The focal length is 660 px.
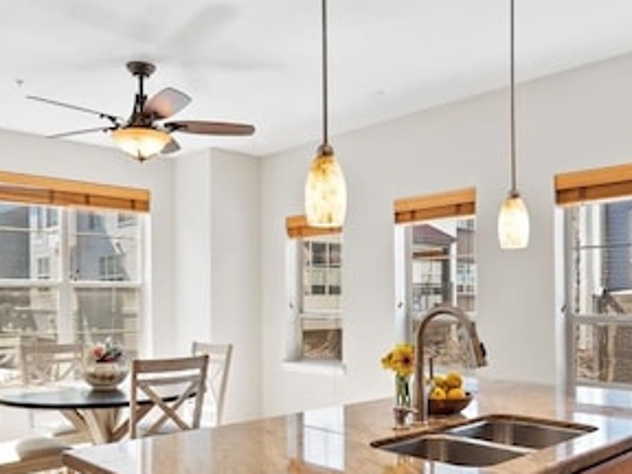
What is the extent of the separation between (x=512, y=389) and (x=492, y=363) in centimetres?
139

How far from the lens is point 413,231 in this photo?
506cm

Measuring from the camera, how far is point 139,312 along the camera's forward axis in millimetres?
5999

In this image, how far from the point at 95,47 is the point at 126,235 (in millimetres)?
2613

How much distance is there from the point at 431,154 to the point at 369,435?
3.14 m

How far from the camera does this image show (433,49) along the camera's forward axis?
3.77 m

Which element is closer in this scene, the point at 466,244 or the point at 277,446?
the point at 277,446

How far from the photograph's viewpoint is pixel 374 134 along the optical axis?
5.27 m

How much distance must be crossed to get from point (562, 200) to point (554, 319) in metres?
0.73

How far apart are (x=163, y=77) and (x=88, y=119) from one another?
1.18 m

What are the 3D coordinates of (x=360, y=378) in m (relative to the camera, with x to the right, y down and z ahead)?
(0.36, 1.15, 5.17)

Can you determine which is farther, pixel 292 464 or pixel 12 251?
pixel 12 251

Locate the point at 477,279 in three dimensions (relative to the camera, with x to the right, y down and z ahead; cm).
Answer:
(111, 31, 447)

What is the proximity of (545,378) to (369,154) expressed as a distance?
2220mm

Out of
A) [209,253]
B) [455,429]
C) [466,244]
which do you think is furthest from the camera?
[209,253]

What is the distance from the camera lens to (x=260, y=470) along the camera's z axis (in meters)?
1.59

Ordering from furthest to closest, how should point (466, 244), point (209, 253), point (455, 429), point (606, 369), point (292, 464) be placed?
point (209, 253) → point (466, 244) → point (606, 369) → point (455, 429) → point (292, 464)

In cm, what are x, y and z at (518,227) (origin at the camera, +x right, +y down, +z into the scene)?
(86, -3, 279)

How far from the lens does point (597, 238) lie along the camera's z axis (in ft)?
13.3

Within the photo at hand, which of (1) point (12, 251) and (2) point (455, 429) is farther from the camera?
(1) point (12, 251)

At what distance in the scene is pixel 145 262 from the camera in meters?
6.07

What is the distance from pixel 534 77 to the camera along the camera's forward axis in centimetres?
422

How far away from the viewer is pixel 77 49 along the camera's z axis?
146 inches
